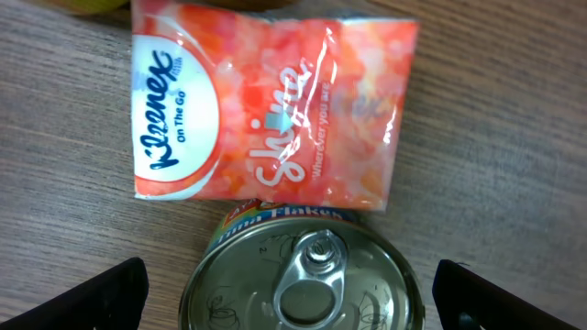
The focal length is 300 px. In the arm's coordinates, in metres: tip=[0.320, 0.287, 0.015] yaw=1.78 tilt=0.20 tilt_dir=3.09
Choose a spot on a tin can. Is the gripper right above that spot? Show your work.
Tin can: at (307, 279)
Where the gripper would land: (290, 273)
Error right in the picture ≈ 0.005 m
Error up in the picture ≈ 0.003 m
Picture right, in the arm's axes = (cos(yaw), sin(yaw)) = (cos(1.78), sin(1.78)) = (-0.208, 0.978)
Picture up, in the arm's axes = (-sin(yaw), cos(yaw)) = (-0.978, -0.208)
Move = error right · picture right + error up · picture up = 0.005 · (-0.208, 0.978) + 0.003 · (-0.978, -0.208) = (-0.004, 0.004) m
New position = tip + move = (0.320, 0.287) + (-0.004, 0.004) = (0.316, 0.291) m
Length of the move = √((-0.004)² + 0.004²) = 0.006 m
Lined up (within 0.02 m)? 0.006 < 0.02, so yes
